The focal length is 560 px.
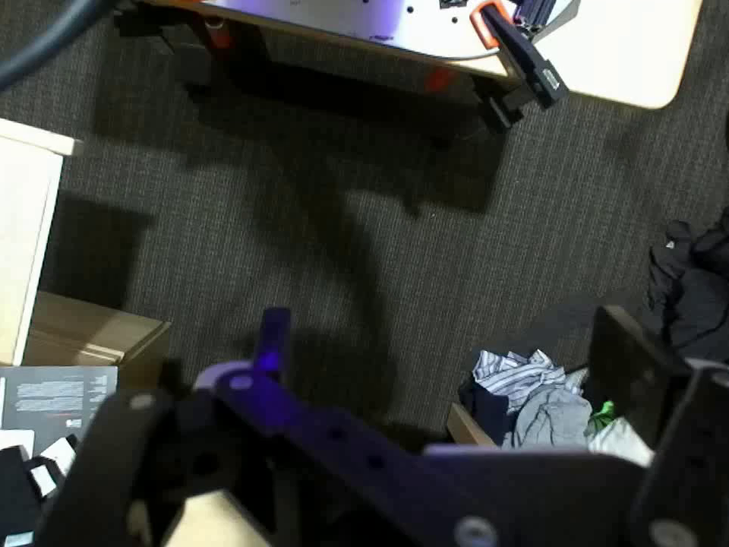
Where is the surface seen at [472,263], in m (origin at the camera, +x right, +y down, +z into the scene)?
(0.267, -0.025, 1.392)

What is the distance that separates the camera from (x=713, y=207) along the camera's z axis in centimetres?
142.4

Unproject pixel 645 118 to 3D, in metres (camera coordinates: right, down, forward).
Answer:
(0.678, -0.376, 1.378)

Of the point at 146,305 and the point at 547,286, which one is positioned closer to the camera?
the point at 146,305

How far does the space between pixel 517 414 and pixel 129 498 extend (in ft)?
4.348

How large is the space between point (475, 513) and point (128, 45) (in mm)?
1398

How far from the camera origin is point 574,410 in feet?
4.174

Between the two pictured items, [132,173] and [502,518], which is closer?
[502,518]

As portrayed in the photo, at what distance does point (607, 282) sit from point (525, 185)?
32.8 cm

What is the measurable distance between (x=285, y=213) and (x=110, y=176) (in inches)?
16.37

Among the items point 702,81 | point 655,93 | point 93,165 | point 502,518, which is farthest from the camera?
point 702,81

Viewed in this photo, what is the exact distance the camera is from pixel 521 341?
1.432 m

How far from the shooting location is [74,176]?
1.272 m

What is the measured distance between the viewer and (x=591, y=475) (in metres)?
0.093

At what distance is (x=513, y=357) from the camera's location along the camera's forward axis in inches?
55.01

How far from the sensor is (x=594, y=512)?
0.085 meters

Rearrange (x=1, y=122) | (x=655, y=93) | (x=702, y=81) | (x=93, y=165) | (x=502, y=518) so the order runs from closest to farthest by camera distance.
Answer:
1. (x=502, y=518)
2. (x=1, y=122)
3. (x=655, y=93)
4. (x=93, y=165)
5. (x=702, y=81)

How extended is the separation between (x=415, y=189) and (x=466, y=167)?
13.3 centimetres

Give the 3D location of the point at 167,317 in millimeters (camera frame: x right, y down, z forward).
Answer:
(-480, 108, 1335)

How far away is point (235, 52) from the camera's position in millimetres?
1051

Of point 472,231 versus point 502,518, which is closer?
point 502,518

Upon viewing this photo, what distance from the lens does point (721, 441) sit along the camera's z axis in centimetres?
9.3

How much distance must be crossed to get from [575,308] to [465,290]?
0.287 m
